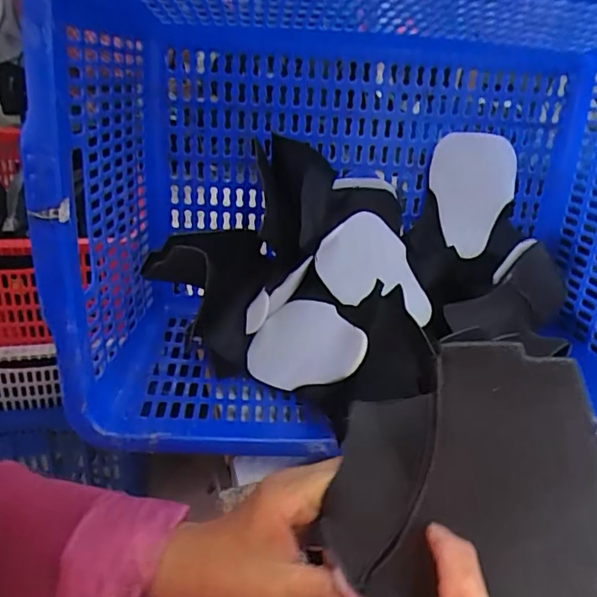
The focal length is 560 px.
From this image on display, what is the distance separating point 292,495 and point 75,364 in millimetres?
255

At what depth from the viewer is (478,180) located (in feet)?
2.124

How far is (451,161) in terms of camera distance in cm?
64.1

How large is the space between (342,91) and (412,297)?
23.8 cm

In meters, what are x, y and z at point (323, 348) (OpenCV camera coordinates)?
(0.024, 0.049, 0.553)

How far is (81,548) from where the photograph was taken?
0.324 meters

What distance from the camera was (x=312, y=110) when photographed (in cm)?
61.6

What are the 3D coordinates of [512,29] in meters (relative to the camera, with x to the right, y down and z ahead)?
(0.207, -0.260, 0.542)

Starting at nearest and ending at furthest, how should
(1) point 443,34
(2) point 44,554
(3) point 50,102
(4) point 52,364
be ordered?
(2) point 44,554 < (3) point 50,102 < (1) point 443,34 < (4) point 52,364

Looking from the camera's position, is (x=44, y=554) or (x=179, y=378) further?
(x=179, y=378)

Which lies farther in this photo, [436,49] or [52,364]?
[52,364]

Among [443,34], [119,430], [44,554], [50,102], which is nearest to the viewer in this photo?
[44,554]

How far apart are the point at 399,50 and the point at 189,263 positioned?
12.87 inches

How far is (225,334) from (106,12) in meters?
0.305

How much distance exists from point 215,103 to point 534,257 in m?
0.396

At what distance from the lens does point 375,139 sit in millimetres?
634

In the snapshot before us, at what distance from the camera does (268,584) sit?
0.985 ft

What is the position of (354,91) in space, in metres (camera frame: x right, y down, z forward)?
(0.061, -0.228, 0.616)

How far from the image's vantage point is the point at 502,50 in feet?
2.015

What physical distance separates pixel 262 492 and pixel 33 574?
5.60 inches

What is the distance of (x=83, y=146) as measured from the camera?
453 mm

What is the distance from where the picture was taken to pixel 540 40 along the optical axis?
583 mm
